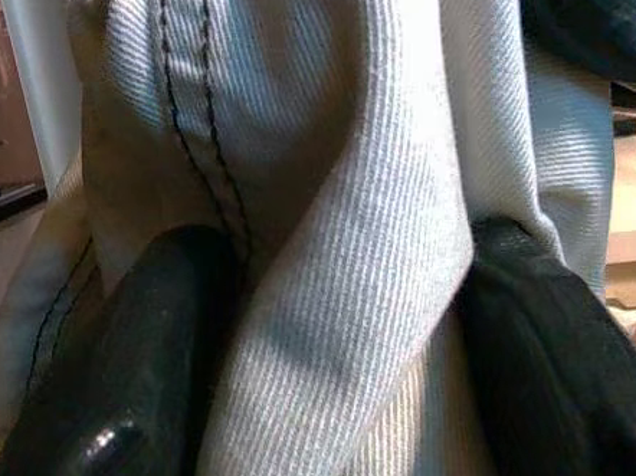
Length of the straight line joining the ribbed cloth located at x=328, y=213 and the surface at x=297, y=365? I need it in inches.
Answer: 0.7
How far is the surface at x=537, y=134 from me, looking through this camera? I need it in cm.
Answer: 8.9
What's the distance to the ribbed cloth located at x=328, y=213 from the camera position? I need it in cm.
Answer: 6.7
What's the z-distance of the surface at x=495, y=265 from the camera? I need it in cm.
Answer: 7.9
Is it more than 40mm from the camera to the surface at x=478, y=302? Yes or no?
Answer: Yes
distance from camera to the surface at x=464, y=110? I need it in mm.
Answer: 83
